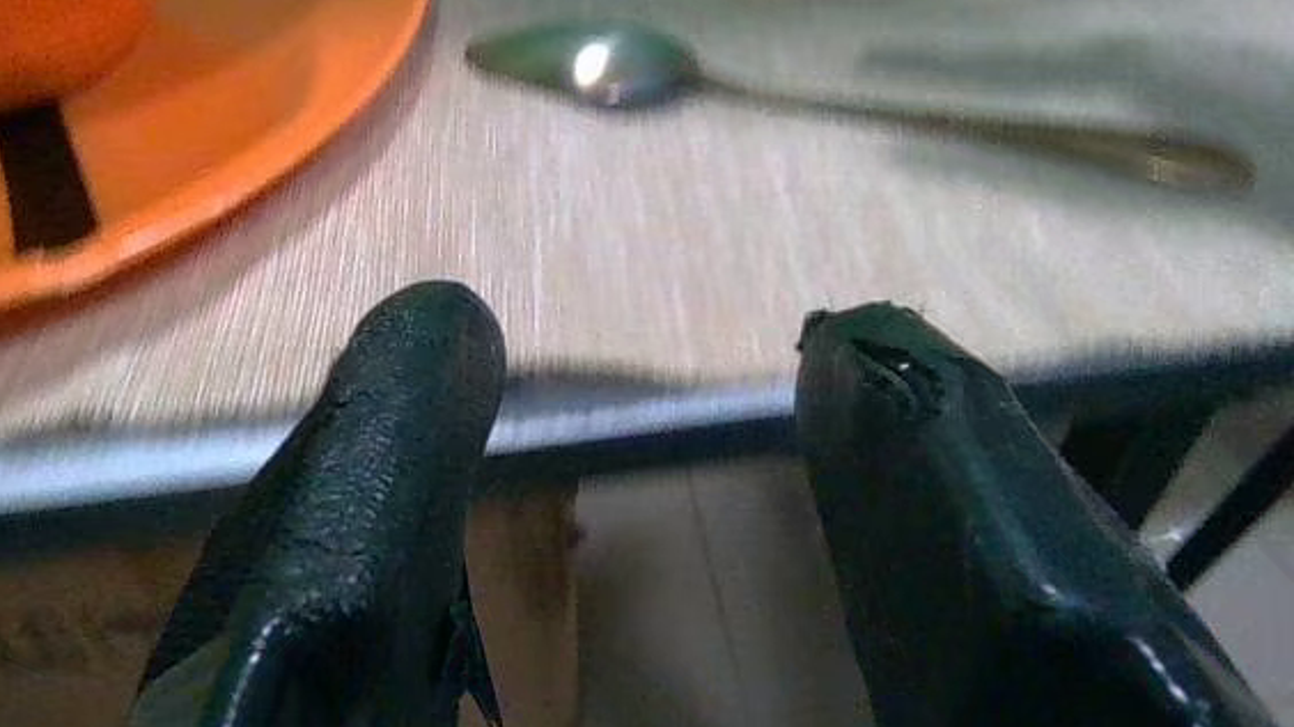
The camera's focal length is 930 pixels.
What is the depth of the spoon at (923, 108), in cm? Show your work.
Actual size ≈ 19.3 cm
Edge pixels: (472, 45), (1242, 153)
Apparent size = √((1242 - 472)² + (153 - 45)²) = 778 px
Distance = focal length × actual size / apparent size = 930 × 19.3 / 778 = 23.1 cm
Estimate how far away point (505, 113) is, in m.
0.24
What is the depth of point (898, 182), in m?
0.21
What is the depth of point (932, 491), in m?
0.07
